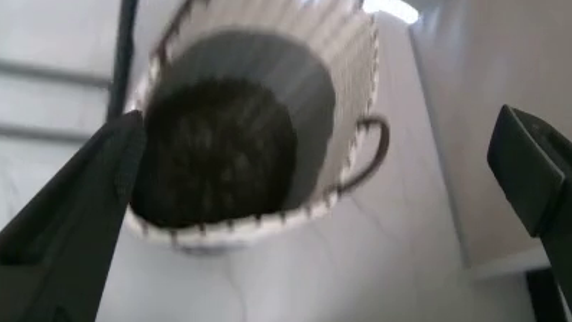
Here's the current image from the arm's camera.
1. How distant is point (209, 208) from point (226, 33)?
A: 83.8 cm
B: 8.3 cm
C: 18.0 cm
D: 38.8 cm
D: 38.8 cm
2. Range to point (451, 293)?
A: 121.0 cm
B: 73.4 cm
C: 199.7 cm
A: 121.0 cm
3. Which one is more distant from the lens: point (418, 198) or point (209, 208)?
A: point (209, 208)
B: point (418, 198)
B: point (418, 198)
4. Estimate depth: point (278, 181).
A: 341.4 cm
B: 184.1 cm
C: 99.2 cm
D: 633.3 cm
C: 99.2 cm
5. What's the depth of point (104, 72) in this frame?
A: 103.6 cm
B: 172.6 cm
A: 103.6 cm
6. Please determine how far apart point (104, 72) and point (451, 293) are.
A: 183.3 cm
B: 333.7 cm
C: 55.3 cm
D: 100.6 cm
D: 100.6 cm
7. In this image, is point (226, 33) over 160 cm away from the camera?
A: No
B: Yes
A: No
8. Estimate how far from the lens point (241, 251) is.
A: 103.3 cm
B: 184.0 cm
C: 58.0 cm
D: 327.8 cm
A: 103.3 cm
